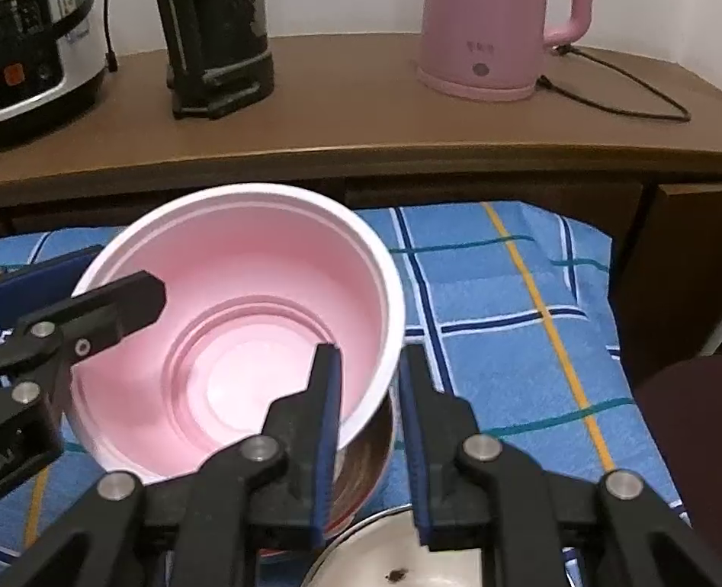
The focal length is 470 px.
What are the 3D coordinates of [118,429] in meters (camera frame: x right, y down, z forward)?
(-0.081, 0.048, 0.138)

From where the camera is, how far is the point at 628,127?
0.44 m

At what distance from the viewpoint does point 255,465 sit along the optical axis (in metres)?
0.08

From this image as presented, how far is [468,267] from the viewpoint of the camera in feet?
1.12

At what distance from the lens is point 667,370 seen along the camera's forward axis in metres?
0.43

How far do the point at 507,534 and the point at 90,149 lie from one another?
1.545ft

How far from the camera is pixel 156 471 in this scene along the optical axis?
134mm

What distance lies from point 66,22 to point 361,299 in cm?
46.7

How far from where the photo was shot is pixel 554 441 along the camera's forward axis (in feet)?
0.79

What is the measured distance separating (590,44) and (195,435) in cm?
88.1

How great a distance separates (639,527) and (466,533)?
0.03 meters

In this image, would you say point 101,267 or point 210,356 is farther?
point 210,356

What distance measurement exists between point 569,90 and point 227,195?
0.50m

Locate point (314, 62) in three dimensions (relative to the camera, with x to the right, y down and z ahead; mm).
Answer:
(-61, -297, 548)

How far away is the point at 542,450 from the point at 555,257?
194mm

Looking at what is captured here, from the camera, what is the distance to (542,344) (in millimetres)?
289

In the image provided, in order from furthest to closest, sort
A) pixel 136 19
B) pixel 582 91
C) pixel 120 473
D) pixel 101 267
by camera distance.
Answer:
pixel 136 19
pixel 582 91
pixel 101 267
pixel 120 473

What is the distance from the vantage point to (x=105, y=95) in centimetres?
49.5

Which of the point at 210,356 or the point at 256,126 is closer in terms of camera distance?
the point at 210,356

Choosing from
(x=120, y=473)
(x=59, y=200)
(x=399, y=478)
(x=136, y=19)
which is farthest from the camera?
(x=136, y=19)

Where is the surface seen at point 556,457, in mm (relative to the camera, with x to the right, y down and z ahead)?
(108, 94, 234)

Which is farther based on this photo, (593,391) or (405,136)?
(405,136)

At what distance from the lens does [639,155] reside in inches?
16.04
